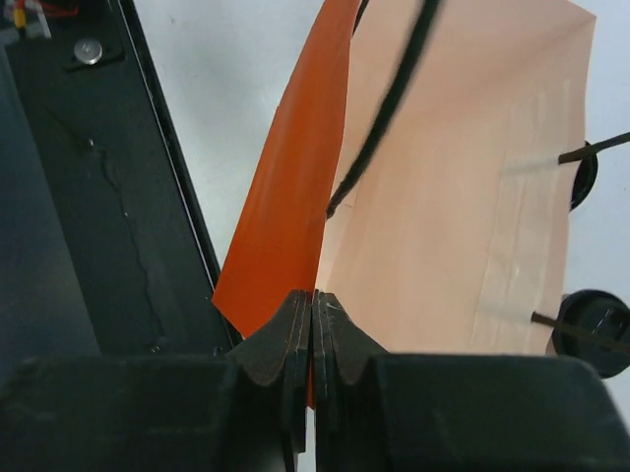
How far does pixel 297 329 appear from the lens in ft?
0.334

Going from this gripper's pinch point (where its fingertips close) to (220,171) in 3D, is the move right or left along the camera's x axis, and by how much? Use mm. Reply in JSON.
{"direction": "left", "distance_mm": 104}

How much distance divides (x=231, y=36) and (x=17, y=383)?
1.650ft

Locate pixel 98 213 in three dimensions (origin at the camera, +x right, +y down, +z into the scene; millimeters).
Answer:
(-238, -23, 428)

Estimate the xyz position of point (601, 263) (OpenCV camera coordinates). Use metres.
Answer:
(0.369, 0.036, 0.490)

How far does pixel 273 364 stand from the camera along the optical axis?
0.255 feet

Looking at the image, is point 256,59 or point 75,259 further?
point 256,59

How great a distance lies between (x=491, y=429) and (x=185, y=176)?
17.78 inches

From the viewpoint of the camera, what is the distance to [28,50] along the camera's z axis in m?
0.432

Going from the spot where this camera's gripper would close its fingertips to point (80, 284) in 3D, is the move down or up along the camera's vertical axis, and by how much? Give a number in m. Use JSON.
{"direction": "down", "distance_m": 0.036}

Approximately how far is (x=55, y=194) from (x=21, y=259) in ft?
0.259

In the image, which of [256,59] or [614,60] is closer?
[256,59]

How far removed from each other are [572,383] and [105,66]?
1.726 ft

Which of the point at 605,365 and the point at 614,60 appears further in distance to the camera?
the point at 614,60

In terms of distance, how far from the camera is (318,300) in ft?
0.421

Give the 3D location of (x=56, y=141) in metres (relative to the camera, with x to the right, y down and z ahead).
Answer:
(-0.287, -0.105, 0.428)

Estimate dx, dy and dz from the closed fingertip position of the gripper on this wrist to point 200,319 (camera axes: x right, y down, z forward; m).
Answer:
(-0.123, 0.075, 0.282)

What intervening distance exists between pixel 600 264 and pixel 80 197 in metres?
0.635

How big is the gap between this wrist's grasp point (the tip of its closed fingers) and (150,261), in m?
0.333

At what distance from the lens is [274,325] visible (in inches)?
4.09

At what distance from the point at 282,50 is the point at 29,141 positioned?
306mm

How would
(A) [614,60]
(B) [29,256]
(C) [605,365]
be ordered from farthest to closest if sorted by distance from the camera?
(A) [614,60]
(B) [29,256]
(C) [605,365]

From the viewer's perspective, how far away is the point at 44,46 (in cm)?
43.4

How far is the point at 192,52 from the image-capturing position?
1.493 ft

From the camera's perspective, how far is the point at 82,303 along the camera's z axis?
0.420 metres

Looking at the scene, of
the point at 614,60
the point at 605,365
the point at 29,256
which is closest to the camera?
the point at 605,365

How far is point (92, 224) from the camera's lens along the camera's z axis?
42.6cm
